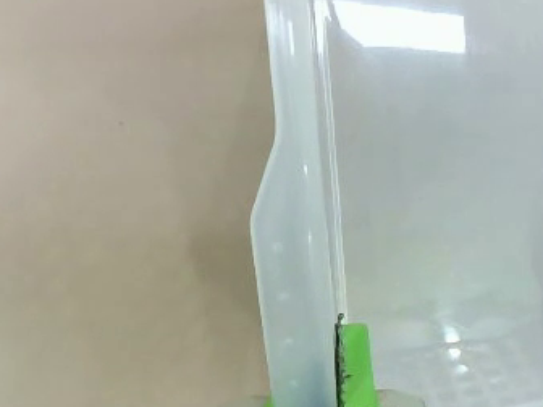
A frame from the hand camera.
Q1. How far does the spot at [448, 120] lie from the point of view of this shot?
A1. 18.3 centimetres

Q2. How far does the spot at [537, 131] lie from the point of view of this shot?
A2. 18.1 centimetres

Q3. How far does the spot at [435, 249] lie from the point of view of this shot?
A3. 20.0 centimetres

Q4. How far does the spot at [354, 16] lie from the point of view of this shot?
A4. 17.4 centimetres

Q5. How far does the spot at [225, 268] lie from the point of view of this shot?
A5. 20.9 centimetres

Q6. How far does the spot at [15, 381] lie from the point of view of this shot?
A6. 23.3 centimetres

